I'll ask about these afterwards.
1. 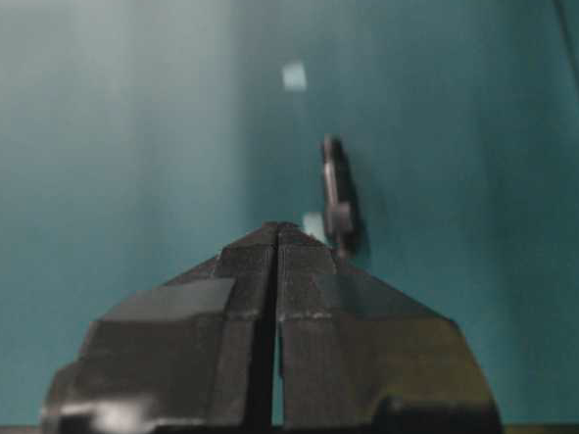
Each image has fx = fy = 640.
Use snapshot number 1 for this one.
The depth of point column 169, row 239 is 328 millimeters.
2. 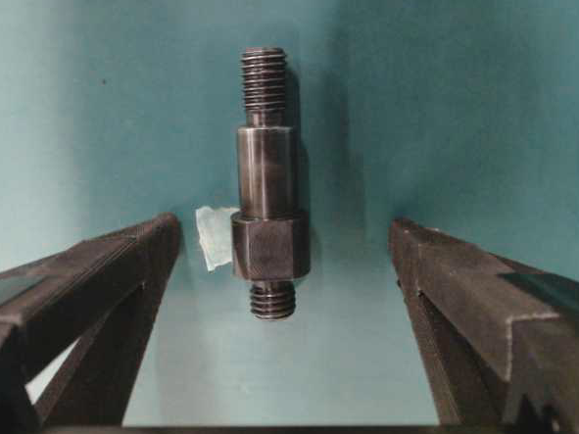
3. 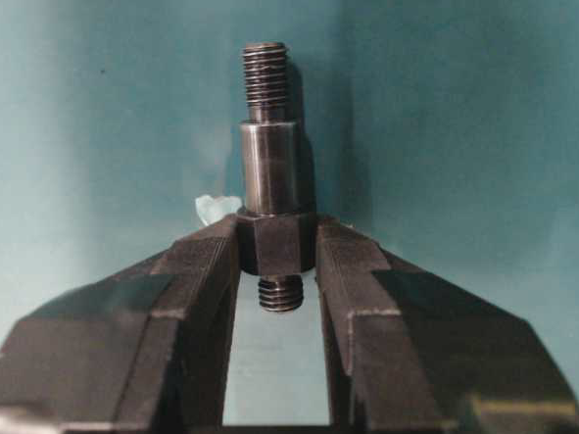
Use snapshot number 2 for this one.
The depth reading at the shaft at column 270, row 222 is 138 millimeters.
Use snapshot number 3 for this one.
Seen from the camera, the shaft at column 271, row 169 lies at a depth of 154 millimeters.
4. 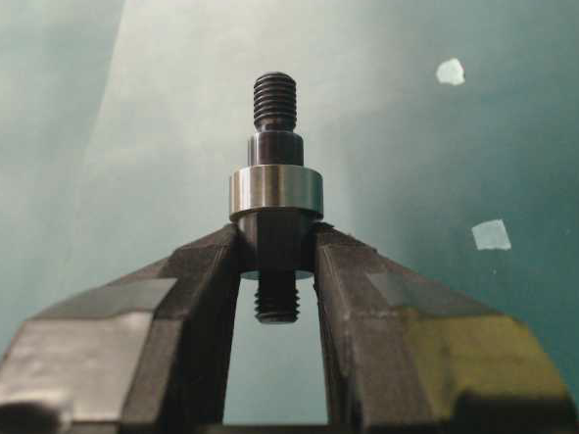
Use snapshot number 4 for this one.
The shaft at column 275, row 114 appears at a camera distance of 163 millimeters.
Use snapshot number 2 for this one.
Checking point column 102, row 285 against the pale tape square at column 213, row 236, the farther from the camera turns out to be the pale tape square at column 213, row 236.
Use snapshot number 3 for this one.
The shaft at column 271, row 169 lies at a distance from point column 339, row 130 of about 20 millimeters.
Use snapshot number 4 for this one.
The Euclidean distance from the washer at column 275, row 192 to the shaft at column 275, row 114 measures 22 millimeters.
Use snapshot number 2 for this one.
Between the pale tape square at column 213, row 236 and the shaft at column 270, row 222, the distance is 21 millimeters.
